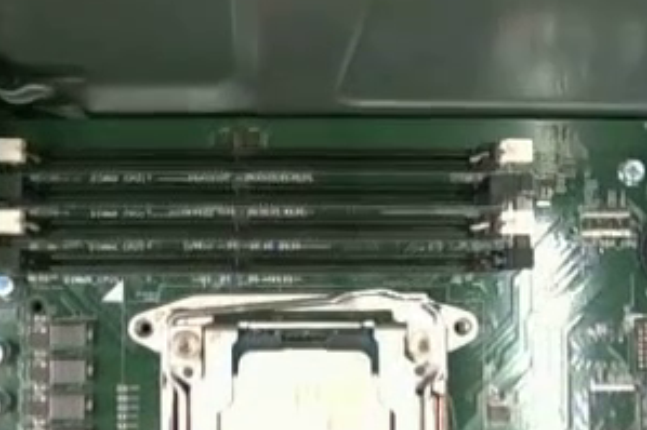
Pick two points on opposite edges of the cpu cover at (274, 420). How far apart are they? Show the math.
Real size ≈ 8.4 cm
Opposite edges: (160, 422), (448, 419)
Size in the image = √((448 - 160)² + (422 - 419)²) = 288 px
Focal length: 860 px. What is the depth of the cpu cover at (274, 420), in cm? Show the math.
Distance = focal length × real size / size in the image = 860 × 8.4 / 288 = 25.1 cm
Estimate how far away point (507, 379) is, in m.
0.255
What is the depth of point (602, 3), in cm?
17.2
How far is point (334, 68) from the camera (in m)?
0.218
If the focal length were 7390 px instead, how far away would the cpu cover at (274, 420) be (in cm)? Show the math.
Distance = focal length × real size / size in the image = 7390 × 8.4 / 288 = 215.5 cm
